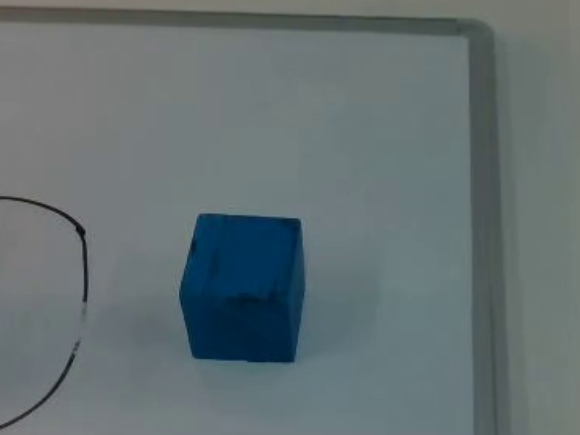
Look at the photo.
Starting at the black hand-drawn circle in the picture, which direction, right or left, leads horizontally to the blue cube at (243, 283)?

Right.

In Hebrew reading order, which of the blue cube at (243, 283) or the black hand-drawn circle would be read first?

The blue cube.

